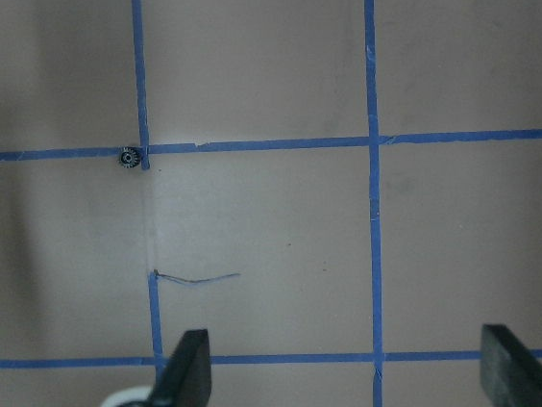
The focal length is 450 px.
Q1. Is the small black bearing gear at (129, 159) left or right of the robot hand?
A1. Left.

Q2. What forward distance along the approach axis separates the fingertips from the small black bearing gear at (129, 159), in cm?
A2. 32.0 cm.

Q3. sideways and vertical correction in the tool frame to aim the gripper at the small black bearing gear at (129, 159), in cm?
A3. Left 20.7 cm and up 4.4 cm.

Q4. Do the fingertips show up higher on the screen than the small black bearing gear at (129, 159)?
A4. No.

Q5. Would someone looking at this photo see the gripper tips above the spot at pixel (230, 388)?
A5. Yes.

